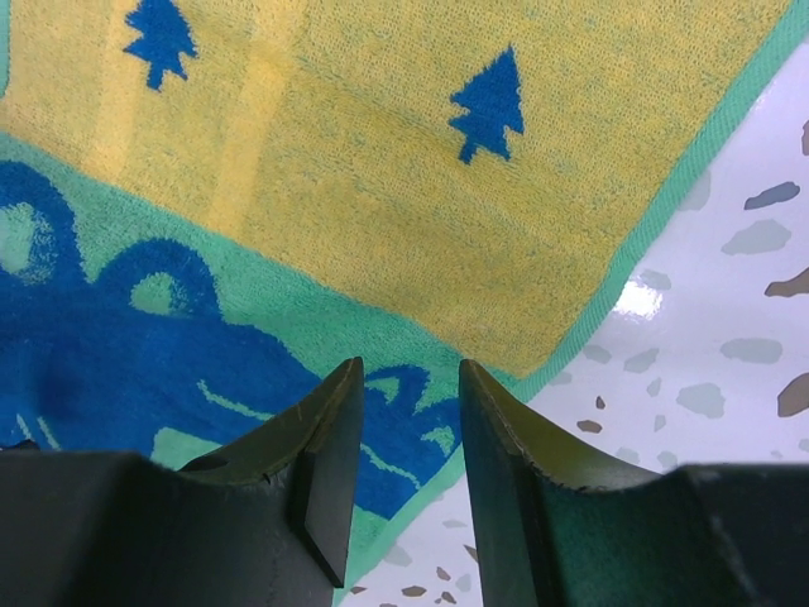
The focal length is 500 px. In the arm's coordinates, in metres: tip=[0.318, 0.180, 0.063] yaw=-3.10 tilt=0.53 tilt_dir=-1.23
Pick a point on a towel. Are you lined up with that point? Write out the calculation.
Towel: at (257, 192)
Where the gripper would land: (434, 306)
Offset right in the image: about -0.069 m
Offset up in the image: about 0.044 m
Image right, in the arm's axes = (cos(yaw), sin(yaw)) = (cos(-3.10), sin(-3.10)) = (-0.999, -0.042)
Image up, in the arm's axes = (-sin(yaw), cos(yaw)) = (0.042, -0.999)
Move = offset right * image right + offset up * image up = -0.069 * (-0.999, -0.042) + 0.044 * (0.042, -0.999) = (0.071, -0.041) m
New position = tip + move = (0.318, 0.180) + (0.071, -0.041) = (0.389, 0.139) m
Distance to move = sqrt(0.071^2 + (-0.041)^2) = 0.082 m
Lined up (within 0.02 m)? 0.082 >= 0.02, so no
